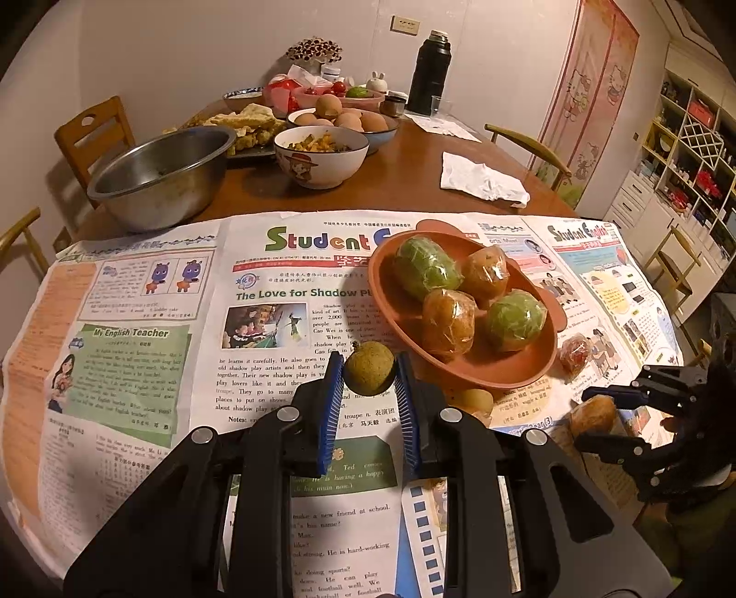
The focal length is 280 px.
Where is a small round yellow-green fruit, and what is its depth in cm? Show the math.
Position in the image: (369, 374)
Edge pixels: (353, 391), (387, 348)
Size in the image = sqrt((387 - 353)^2 + (391 - 348)^2) = 55 px
Physical size ≈ 2.3 cm
Distance from the camera = focal length * physical size / size in the image = 280 * 2.3 / 55 = 11.7 cm
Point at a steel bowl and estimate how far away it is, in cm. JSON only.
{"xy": [167, 179], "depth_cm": 18.7}
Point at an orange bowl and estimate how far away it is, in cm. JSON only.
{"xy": [484, 368], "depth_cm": 18.1}
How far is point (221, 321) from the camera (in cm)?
18.0
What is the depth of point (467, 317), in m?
0.161
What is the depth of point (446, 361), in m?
0.180
